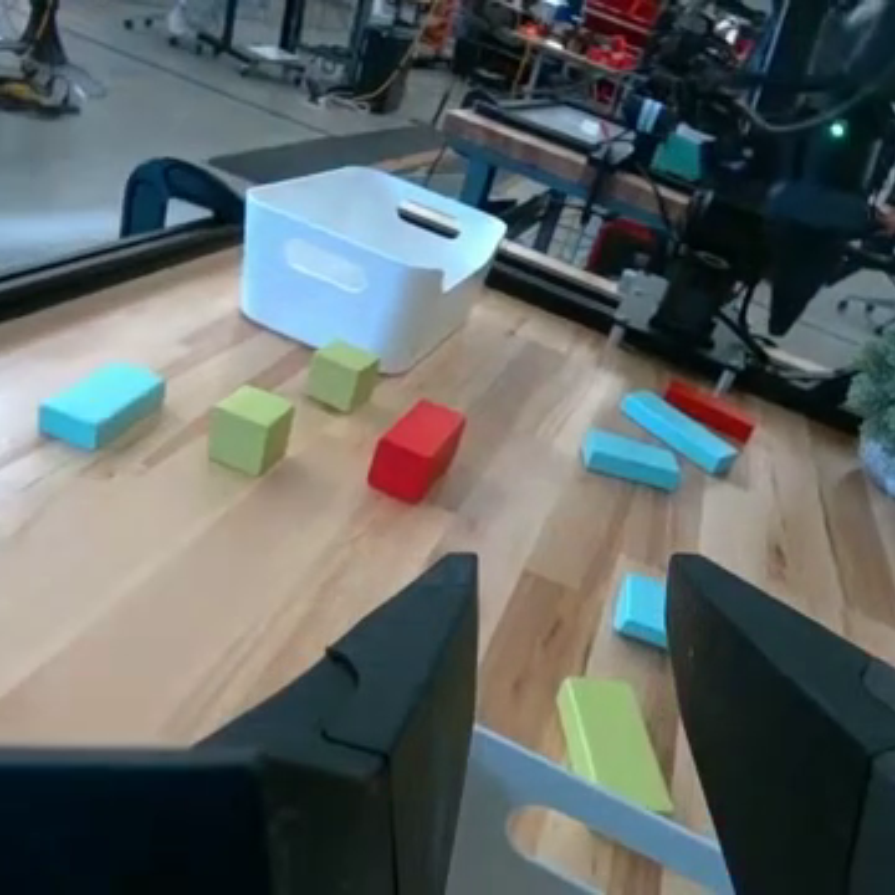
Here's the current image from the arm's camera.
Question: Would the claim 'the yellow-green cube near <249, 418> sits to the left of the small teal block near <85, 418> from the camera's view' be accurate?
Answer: no

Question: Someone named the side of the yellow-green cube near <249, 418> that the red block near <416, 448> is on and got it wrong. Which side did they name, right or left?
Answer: left

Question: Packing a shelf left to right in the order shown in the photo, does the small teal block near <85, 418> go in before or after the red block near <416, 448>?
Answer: before

